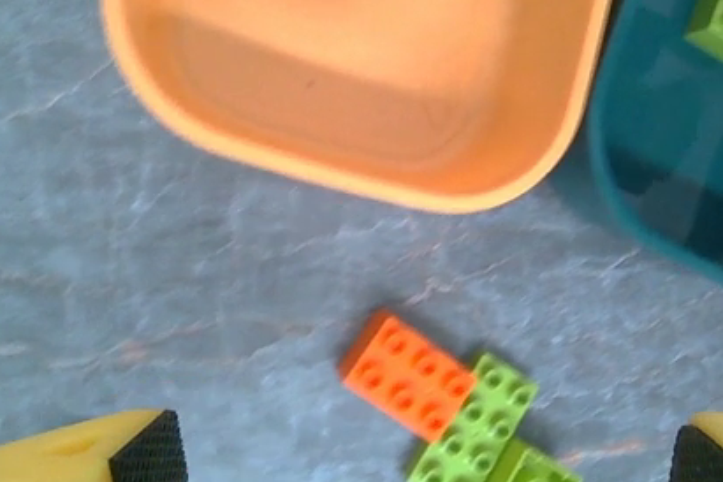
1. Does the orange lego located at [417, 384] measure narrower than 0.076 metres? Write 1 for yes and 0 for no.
1
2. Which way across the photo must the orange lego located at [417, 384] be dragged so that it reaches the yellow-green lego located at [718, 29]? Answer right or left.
Right.
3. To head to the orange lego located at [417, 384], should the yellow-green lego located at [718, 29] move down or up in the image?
Down.
